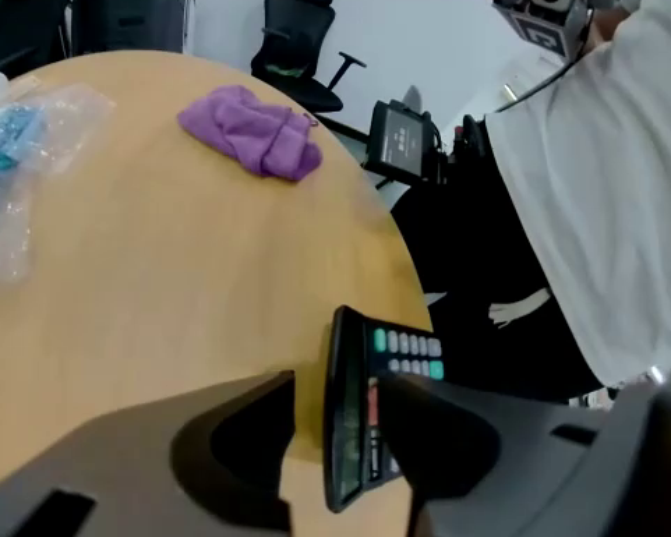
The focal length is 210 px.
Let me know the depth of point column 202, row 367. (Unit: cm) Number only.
11.4
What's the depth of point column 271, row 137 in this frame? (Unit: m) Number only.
0.197
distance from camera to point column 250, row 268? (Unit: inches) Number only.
6.3
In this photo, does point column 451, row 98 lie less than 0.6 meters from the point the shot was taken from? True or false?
False.
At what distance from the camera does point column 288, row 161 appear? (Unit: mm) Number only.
201
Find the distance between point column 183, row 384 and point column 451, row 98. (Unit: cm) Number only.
248.0
